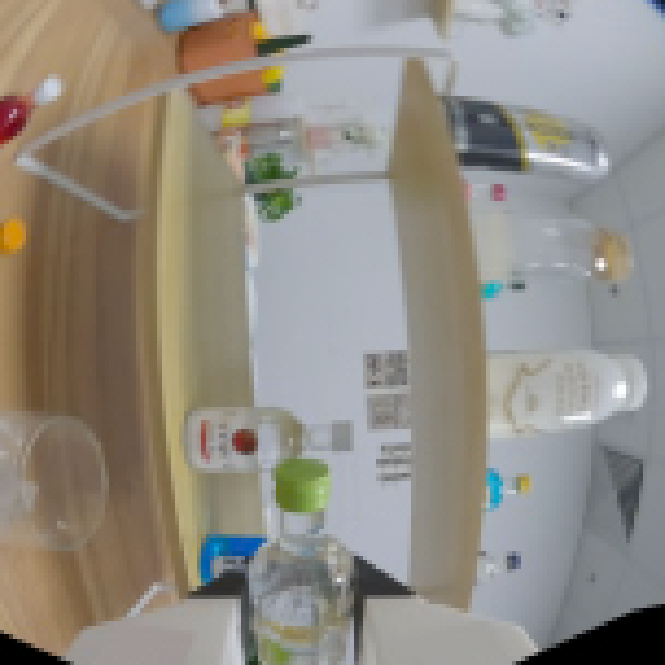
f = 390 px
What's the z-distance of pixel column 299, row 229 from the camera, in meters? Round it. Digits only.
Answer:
2.08
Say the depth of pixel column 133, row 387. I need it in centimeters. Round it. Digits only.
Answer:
41
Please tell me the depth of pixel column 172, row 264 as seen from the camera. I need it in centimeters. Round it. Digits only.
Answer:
21
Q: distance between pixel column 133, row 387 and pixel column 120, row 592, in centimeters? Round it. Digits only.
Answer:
25
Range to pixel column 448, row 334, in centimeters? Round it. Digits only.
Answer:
22
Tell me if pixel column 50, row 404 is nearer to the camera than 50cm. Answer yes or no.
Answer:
Yes.
